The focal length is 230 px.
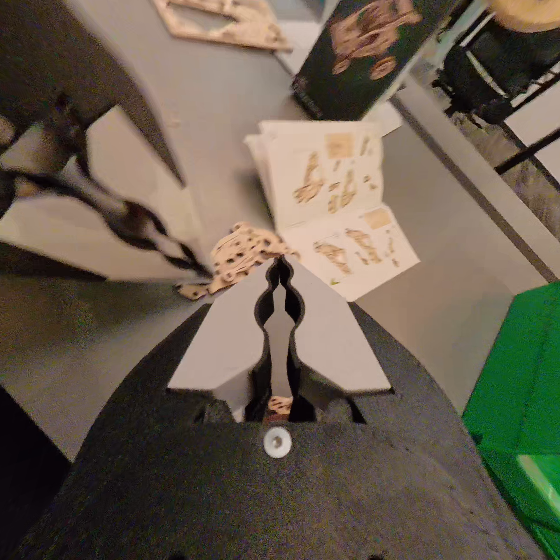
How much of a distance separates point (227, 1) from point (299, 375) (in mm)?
455

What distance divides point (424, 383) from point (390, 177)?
13.05 inches

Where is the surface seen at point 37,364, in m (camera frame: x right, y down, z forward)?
(-0.126, 0.044, 0.122)

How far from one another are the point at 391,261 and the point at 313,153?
0.464ft

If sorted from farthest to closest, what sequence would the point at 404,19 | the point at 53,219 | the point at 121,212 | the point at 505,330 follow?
the point at 505,330 → the point at 404,19 → the point at 121,212 → the point at 53,219

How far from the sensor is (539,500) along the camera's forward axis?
16.4 centimetres

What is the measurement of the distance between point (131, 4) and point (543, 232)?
0.762 m

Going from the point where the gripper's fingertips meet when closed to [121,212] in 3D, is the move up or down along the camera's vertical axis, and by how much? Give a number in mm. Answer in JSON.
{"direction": "up", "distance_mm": 33}

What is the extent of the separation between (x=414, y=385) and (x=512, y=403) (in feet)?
0.728

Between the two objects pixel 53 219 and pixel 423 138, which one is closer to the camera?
pixel 53 219

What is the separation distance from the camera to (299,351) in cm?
7.5

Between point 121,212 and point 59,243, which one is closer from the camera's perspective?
point 59,243

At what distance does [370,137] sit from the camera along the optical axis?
259mm

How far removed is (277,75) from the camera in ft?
0.991

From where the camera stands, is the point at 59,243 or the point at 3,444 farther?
the point at 3,444

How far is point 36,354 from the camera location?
0.406 ft

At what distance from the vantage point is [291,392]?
0.168m

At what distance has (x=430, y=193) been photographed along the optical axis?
0.355 meters

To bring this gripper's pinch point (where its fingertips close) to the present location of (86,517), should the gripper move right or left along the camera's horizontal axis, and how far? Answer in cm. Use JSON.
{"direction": "left", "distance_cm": 3.3}

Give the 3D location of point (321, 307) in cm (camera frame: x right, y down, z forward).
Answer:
(1.6, 1.1, 9.2)

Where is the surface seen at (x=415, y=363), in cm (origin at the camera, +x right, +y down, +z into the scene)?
(4.1, 2.5, 7.1)

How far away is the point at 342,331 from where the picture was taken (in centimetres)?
8.2

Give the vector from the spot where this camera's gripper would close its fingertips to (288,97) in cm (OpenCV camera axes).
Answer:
(1.0, -21.5, 14.3)

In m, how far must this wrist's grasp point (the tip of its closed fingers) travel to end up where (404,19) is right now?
0.260

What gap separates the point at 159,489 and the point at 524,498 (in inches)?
10.72

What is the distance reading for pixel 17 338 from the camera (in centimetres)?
12.3

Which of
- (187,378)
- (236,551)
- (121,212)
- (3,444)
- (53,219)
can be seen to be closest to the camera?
(236,551)
